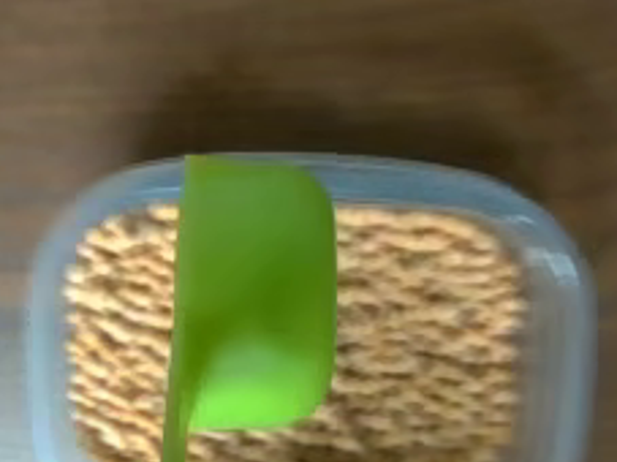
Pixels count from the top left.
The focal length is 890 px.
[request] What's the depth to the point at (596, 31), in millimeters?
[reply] 325 mm
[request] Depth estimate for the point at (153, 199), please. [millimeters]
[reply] 254 mm
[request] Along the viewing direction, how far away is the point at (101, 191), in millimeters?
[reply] 248 mm
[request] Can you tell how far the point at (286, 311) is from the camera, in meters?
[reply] 0.122 m
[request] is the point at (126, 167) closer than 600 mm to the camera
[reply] yes
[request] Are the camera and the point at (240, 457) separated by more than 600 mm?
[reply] no
